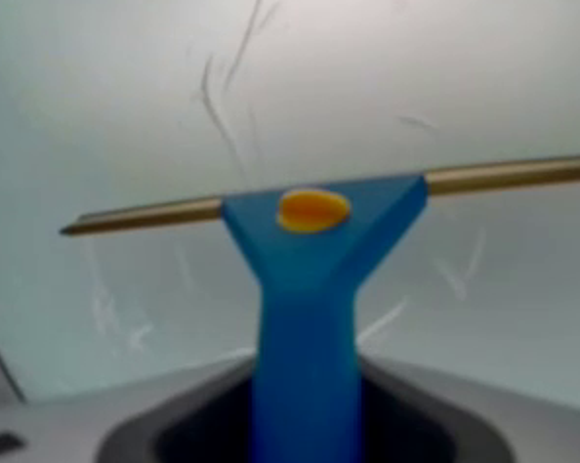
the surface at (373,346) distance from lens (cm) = 16.6
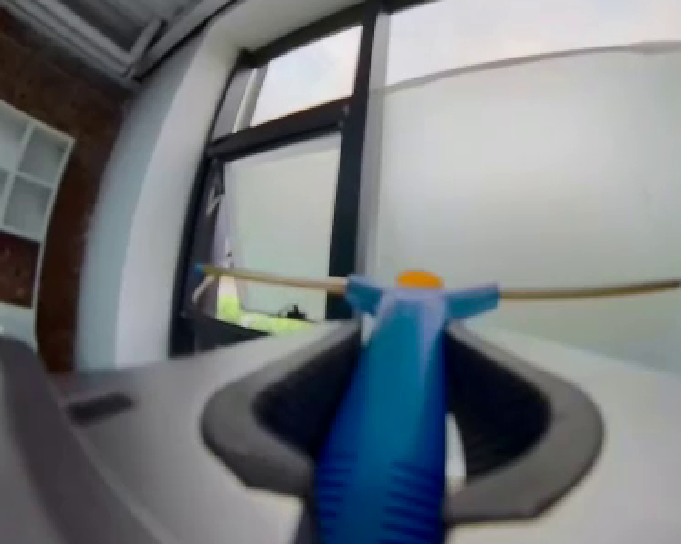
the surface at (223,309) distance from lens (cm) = 150.9
